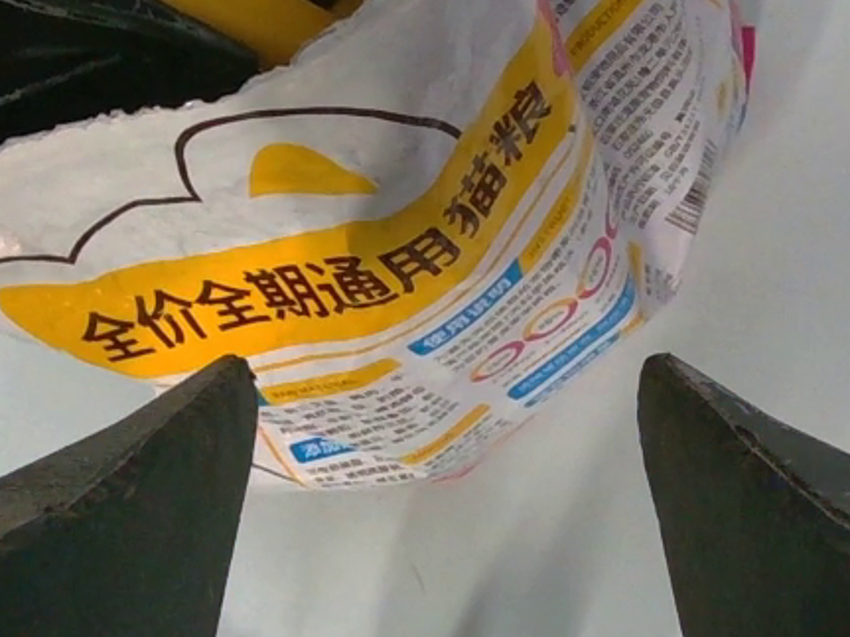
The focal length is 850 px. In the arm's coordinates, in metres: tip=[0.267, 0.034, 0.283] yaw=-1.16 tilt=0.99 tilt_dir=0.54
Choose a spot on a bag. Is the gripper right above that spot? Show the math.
Bag: pixel (401, 223)
Spot straight below the gripper: (504, 365)
Gap right in the image ≈ -0.009 m
Gap up in the image ≈ 0.027 m
Image right, in the arm's axes = (cos(yaw), sin(yaw)) = (cos(-1.16), sin(-1.16)) = (0.399, -0.917)
Image up, in the arm's axes = (-sin(yaw), cos(yaw)) = (0.917, 0.399)
Move = gap right × image right + gap up × image up = -0.009 × (0.399, -0.917) + 0.027 × (0.917, 0.399) = (0.021, 0.019) m
Goal = tip + move = (0.267, 0.034) + (0.021, 0.019) = (0.288, 0.053) m
Distance to move = √(0.021² + 0.019²) = 0.028 m
Lined up (within 0.02 m)? 0.028 ≥ 0.02, so no
